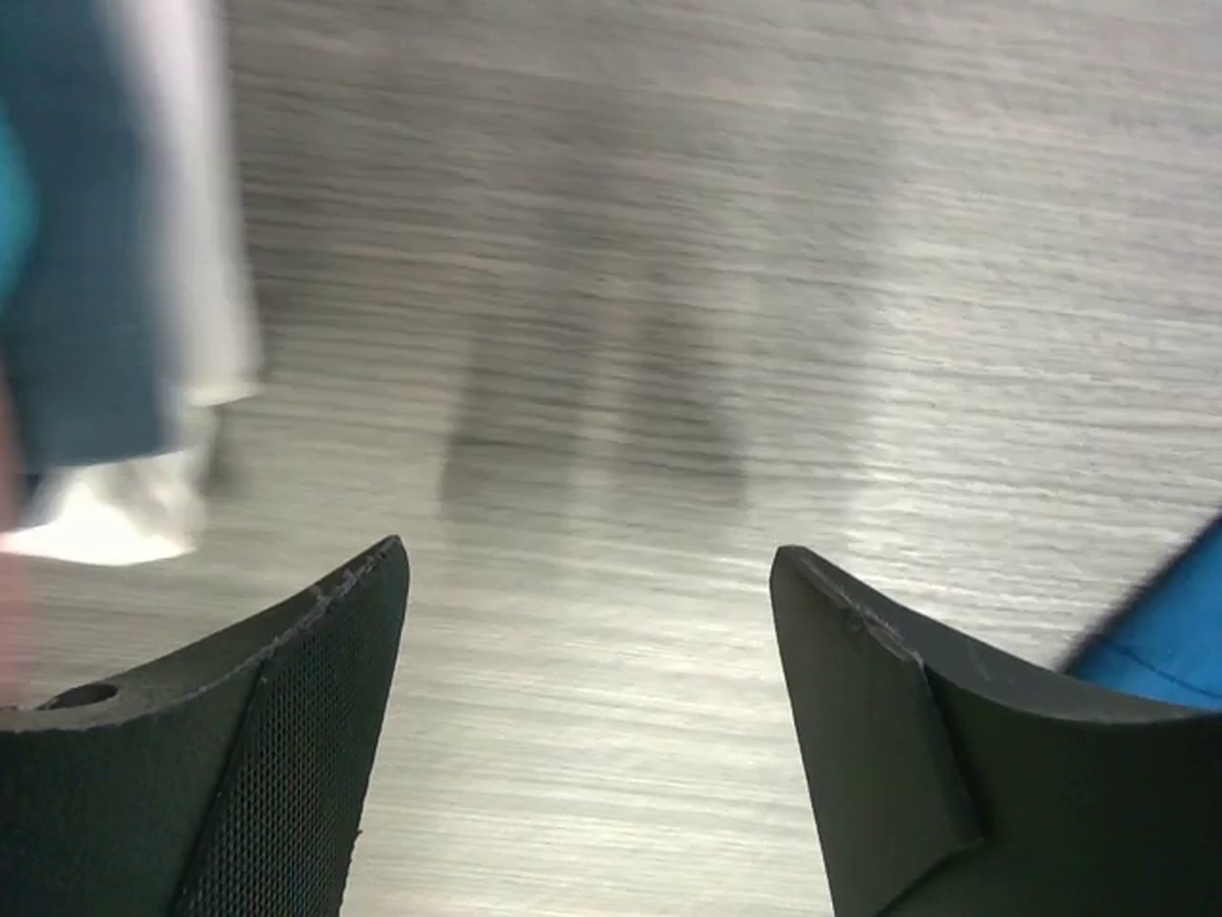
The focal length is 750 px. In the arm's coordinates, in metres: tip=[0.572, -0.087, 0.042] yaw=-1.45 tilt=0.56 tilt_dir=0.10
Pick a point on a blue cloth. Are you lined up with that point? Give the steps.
Blue cloth: at (1159, 648)
Going straight down, the gripper lands at: (595, 518)
Offset right in the picture: about 0.137 m
Offset up in the picture: about -0.034 m
Picture right, in the arm's axes = (cos(yaw), sin(yaw)) = (cos(-1.45), sin(-1.45)) = (0.121, -0.993)
Picture up, in the arm's axes = (-sin(yaw), cos(yaw)) = (0.993, 0.121)
Move = offset right * picture right + offset up * picture up = 0.137 * (0.121, -0.993) + (-0.034) * (0.993, 0.121) = (-0.017, -0.140) m
Goal = tip + move = (0.572, -0.087) + (-0.017, -0.140) = (0.555, -0.227) m
Distance to move = sqrt((-0.017)^2 + (-0.140)^2) = 0.141 m
Lined up (within 0.02 m)? 0.141 >= 0.02, so no
